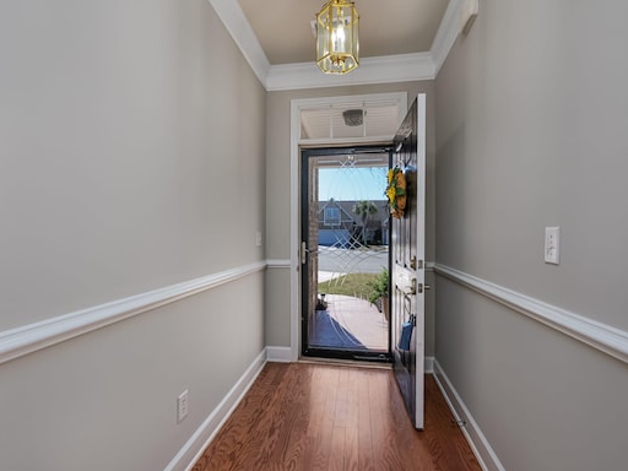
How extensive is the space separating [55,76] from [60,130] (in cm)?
15

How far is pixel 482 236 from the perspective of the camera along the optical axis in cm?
191

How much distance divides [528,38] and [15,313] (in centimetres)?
198

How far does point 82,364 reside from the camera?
1.03 metres

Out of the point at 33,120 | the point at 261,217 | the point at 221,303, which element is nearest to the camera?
the point at 33,120

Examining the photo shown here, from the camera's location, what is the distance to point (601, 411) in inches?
39.8

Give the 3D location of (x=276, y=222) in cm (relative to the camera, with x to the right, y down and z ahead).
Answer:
(-36, -12, 320)

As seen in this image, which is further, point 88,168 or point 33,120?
point 88,168

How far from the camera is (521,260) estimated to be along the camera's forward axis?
1.47 meters

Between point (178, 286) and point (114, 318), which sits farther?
point (178, 286)

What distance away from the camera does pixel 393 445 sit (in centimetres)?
196

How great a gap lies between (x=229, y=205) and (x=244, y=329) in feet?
3.23

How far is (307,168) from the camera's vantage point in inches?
130

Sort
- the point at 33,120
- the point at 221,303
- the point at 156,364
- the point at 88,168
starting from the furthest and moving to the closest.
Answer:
the point at 221,303 → the point at 156,364 → the point at 88,168 → the point at 33,120

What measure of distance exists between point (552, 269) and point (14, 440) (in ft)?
5.56

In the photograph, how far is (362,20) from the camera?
8.18 feet

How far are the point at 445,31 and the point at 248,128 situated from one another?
1.61 metres

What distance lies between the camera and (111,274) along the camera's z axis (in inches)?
45.2

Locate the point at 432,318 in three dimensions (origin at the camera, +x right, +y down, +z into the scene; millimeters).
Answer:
(1022, 728, 3041)

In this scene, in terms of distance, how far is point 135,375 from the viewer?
128 cm

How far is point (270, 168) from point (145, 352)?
2186 mm

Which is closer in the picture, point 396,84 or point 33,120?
point 33,120

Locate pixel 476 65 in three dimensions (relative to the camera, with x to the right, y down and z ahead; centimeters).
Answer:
(91, -96, 201)
